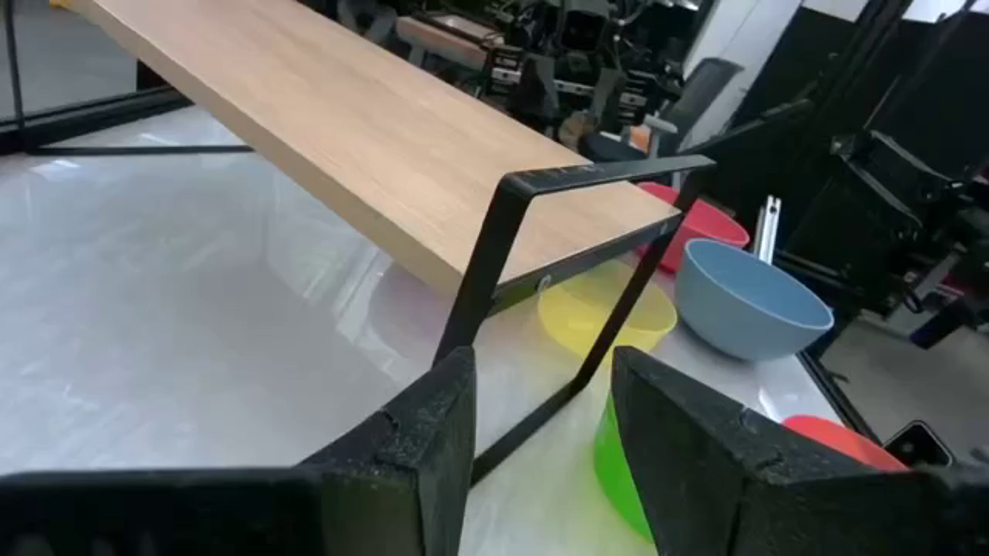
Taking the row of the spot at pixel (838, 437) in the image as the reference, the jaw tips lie above it.
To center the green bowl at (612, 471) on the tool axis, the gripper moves 5.6 cm to the right and 14.8 cm down.
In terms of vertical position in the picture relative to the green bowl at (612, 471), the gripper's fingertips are further up.
